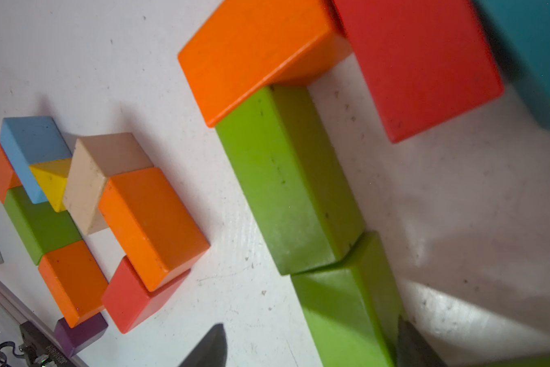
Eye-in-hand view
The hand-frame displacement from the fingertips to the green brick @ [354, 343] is 1.4 centimetres right, 0.8 centimetres down and 0.4 centimetres forward.
